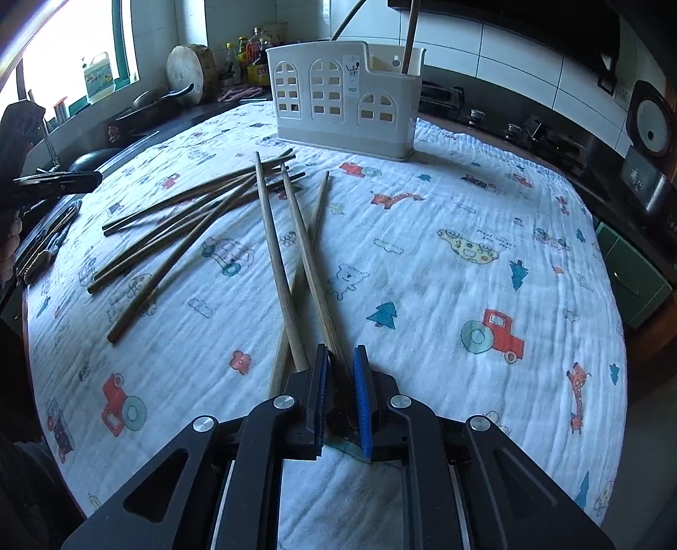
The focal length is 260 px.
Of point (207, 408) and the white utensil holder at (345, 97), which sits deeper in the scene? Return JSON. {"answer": "white utensil holder at (345, 97)"}
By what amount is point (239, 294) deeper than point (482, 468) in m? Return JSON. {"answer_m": 0.108}
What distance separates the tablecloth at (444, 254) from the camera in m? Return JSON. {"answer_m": 0.176}
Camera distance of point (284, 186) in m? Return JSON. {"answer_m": 0.230}
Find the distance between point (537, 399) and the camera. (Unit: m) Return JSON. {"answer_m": 0.107}
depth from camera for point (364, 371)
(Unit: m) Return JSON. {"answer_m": 0.096}
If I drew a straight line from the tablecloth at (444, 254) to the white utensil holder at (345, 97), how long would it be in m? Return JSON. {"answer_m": 0.210}
